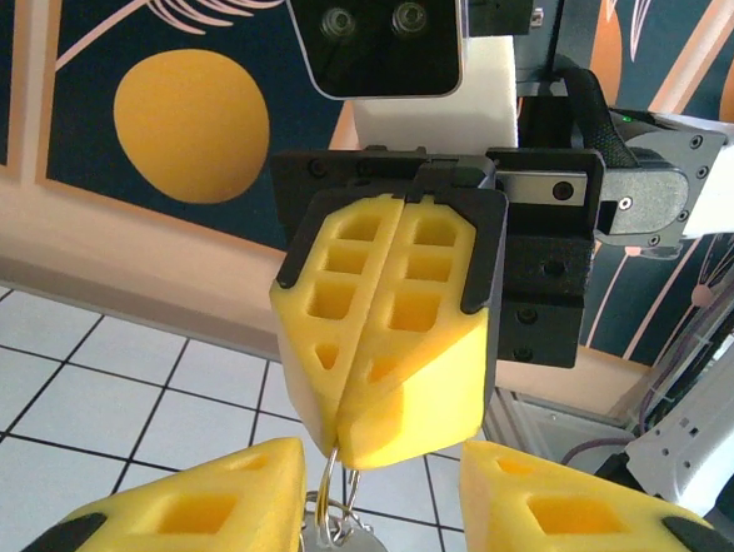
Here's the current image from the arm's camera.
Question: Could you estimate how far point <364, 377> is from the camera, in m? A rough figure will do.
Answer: ~0.10 metres

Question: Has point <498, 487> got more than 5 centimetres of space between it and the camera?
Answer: yes

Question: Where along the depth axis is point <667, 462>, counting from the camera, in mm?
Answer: ~416 millimetres

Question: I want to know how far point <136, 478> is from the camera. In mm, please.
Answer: ~420 millimetres

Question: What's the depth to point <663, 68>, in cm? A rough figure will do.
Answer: ~58 centimetres

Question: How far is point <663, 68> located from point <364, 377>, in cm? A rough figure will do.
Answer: ~65 centimetres

